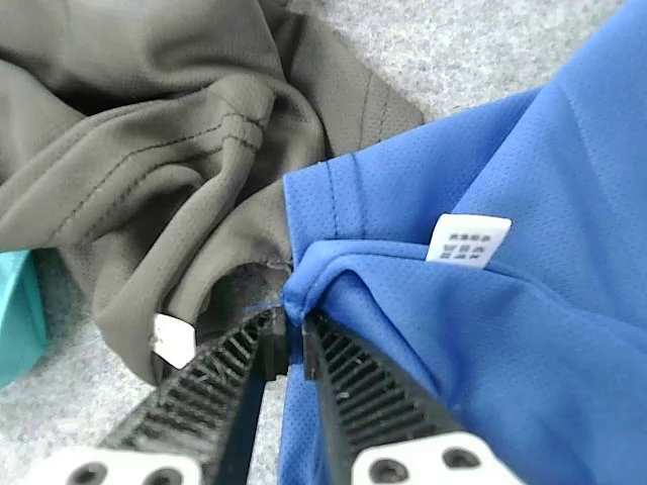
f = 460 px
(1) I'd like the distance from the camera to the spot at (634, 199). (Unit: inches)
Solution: About 4.4 inches from the camera.
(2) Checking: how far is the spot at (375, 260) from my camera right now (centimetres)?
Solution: 10.4 centimetres, roughly.
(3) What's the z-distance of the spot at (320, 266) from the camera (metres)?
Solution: 0.111 metres from the camera.
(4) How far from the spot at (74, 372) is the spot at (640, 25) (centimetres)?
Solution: Just about 19.2 centimetres.
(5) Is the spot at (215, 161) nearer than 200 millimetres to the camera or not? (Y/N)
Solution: Y
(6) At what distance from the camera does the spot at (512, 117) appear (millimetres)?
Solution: Roughly 120 millimetres from the viewpoint.
